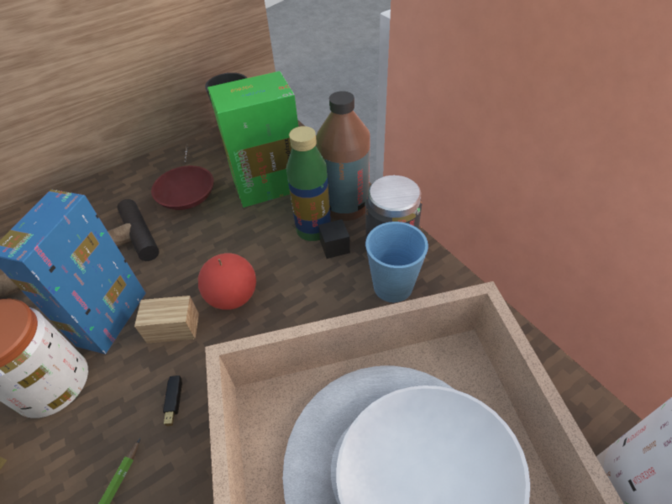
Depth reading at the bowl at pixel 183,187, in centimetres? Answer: 70.4 cm.
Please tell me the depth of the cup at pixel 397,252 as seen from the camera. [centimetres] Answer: 55.7 cm.
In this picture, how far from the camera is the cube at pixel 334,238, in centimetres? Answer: 58.1 cm.
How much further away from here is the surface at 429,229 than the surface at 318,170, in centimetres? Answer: 59.6 cm.
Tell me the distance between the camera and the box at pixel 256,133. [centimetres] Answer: 59.3 cm.
